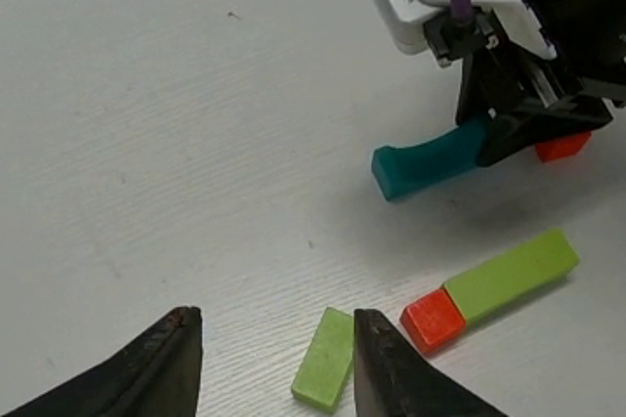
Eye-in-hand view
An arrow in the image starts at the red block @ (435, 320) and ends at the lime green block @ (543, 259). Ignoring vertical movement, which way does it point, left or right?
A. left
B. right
B.
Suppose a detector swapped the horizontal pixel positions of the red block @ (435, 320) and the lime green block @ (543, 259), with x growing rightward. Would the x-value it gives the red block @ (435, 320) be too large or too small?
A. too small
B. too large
B.
